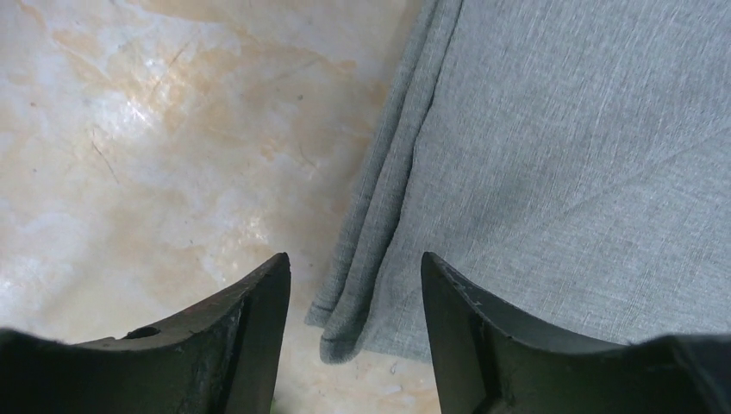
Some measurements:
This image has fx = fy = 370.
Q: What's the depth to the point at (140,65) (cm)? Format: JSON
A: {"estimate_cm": 16.1}
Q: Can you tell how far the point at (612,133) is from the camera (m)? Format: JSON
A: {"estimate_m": 0.179}
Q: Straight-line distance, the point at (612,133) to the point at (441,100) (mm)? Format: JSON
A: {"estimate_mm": 86}
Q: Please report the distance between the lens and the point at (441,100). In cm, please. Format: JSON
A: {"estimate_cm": 17.1}
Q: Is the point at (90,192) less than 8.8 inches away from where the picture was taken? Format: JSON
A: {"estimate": true}
